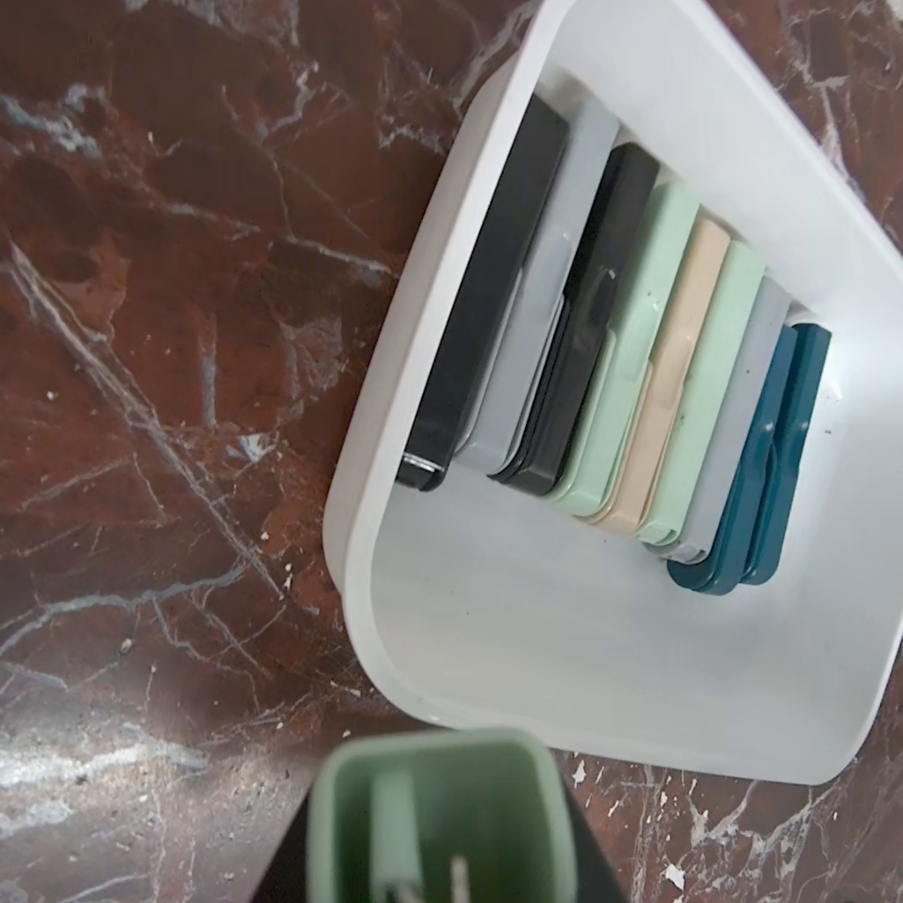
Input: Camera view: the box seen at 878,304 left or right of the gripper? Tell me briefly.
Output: The box seen at 878,304 lies to the gripper's right.
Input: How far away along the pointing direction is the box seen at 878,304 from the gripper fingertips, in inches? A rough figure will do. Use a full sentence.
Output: For the fingertips to be even with the box seen at 878,304, the arm must advance 10 in.
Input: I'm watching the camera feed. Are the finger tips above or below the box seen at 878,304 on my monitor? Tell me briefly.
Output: The finger tips appear below the box seen at 878,304 in the picture.
